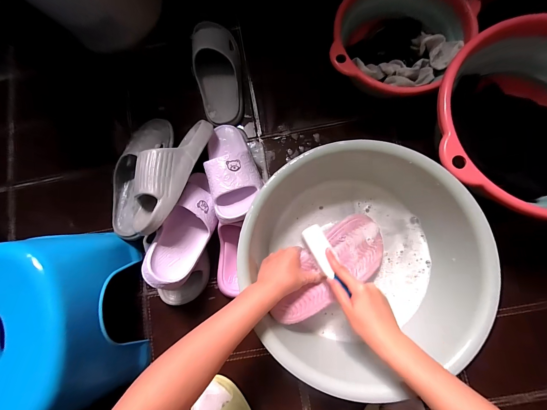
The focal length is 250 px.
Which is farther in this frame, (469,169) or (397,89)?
(397,89)

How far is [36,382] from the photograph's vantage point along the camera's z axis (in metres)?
0.354

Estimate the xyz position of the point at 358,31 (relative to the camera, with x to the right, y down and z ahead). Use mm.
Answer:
(190, -389, 563)

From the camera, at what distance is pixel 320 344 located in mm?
426

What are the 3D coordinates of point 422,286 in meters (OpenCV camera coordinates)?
(0.288, 0.157, 0.486)

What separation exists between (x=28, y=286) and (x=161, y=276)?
0.178 m

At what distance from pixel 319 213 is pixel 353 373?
282 mm

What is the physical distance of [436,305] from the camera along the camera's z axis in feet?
1.524

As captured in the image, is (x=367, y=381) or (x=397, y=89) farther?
(x=397, y=89)

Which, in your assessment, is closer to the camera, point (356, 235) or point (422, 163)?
point (422, 163)

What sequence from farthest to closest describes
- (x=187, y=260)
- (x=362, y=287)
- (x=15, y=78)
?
(x=15, y=78)
(x=187, y=260)
(x=362, y=287)

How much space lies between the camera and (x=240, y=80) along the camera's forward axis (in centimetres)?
59.1

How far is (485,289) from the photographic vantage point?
37.5cm

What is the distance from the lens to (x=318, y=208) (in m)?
0.530

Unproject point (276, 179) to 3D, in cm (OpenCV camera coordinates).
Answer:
(0.6, -4.2, 41.5)

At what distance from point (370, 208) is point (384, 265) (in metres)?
0.117

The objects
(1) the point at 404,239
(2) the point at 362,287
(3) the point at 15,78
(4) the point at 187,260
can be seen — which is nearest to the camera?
(2) the point at 362,287

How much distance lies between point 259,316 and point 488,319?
0.332m

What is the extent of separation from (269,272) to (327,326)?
0.187 meters

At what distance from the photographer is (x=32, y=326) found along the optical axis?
36.9 cm

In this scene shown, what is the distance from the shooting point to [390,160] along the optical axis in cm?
49.3

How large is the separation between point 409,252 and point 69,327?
1.954 feet

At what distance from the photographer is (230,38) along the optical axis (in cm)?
59.4
